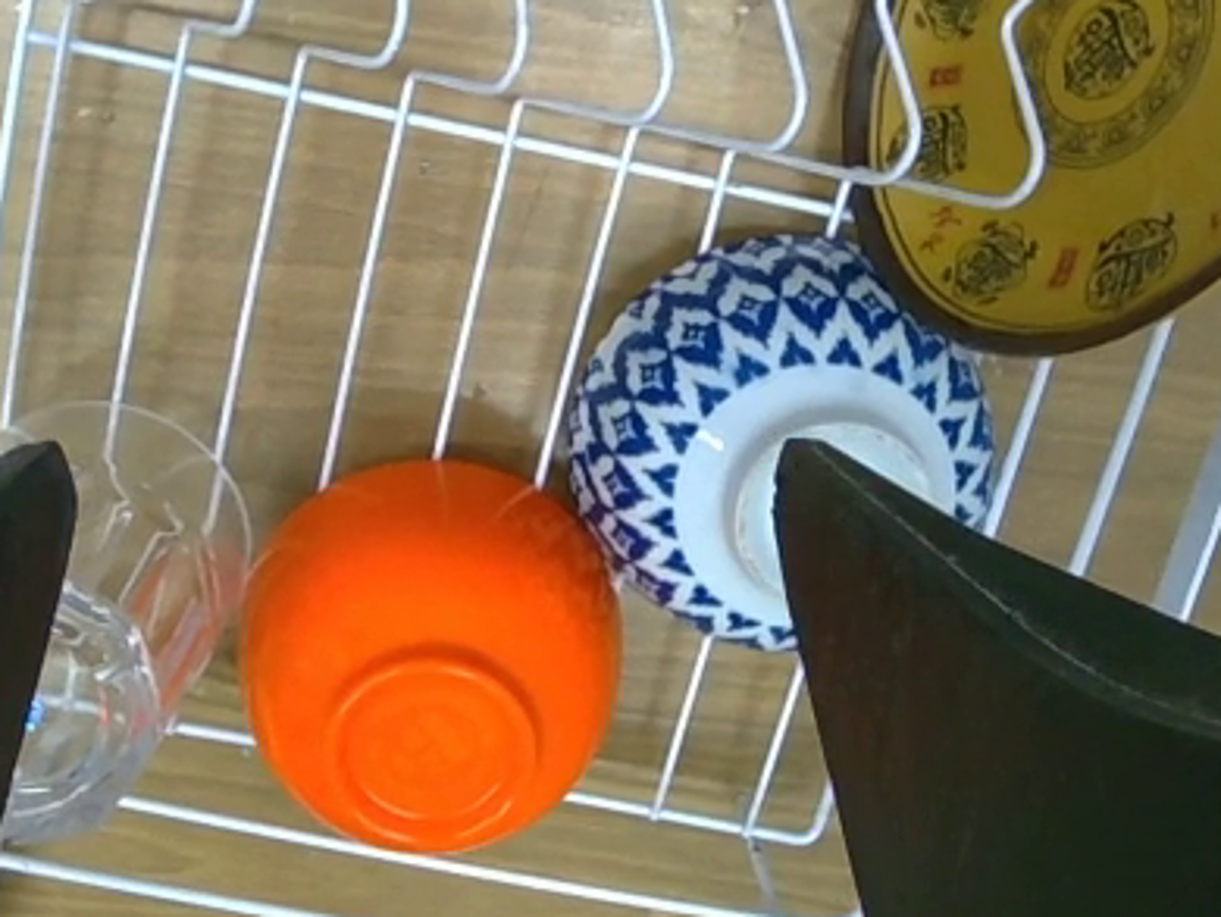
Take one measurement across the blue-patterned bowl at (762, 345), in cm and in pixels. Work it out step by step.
True size: about 9.8 cm
Edge pixels: (603, 543), (924, 330)
Size in the image = sqrt((924 - 603)^2 + (543 - 330)^2) = 385 px
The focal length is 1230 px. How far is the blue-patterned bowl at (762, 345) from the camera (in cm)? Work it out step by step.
Depth = focal length * true size / size in the image = 1230 * 9.8 / 385 = 31.3 cm
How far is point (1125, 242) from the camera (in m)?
0.261
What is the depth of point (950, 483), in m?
0.305
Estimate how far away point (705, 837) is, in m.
0.400
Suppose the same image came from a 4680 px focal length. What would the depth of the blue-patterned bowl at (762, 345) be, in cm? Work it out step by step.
Depth = focal length * true size / size in the image = 4680 * 9.8 / 385 = 119.1 cm
